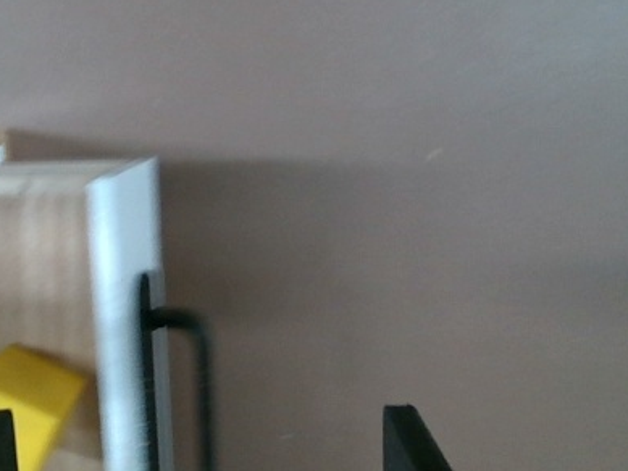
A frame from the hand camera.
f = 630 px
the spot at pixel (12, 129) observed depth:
45 cm
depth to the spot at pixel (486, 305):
47 cm
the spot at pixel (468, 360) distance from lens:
48 cm
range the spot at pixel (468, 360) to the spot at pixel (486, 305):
4 cm
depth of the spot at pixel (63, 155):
45 cm
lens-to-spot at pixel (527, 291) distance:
46 cm
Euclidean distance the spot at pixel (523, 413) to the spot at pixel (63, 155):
39 cm
